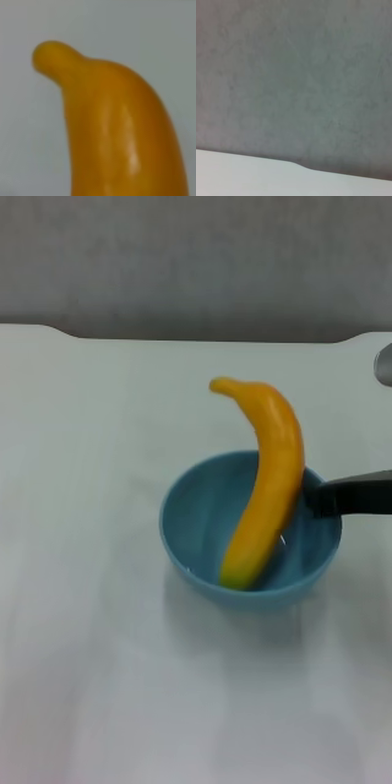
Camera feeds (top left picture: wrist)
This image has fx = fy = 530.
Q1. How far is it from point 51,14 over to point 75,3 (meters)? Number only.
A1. 0.023

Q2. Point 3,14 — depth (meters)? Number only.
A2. 0.485

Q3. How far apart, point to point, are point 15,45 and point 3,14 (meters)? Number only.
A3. 0.050

